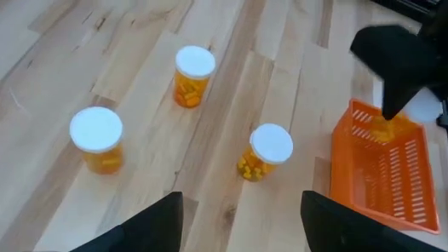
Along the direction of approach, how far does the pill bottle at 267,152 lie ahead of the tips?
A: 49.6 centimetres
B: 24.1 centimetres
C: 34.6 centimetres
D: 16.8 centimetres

D

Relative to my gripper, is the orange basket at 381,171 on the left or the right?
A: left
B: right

B

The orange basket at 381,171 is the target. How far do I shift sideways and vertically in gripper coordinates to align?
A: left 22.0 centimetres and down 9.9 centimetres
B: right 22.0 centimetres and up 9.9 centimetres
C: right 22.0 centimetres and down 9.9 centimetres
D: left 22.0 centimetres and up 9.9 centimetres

C

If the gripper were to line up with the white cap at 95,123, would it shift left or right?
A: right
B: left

B

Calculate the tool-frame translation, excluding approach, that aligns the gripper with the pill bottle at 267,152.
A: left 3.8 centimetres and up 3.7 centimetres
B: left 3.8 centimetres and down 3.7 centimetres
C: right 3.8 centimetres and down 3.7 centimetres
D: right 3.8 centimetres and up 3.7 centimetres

C

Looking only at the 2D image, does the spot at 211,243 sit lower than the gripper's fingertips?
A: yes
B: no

A

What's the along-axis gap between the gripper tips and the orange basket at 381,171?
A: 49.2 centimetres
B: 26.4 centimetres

B

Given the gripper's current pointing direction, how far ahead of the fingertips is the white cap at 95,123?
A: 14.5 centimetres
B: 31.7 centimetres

A

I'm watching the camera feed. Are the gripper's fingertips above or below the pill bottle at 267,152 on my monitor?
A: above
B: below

B

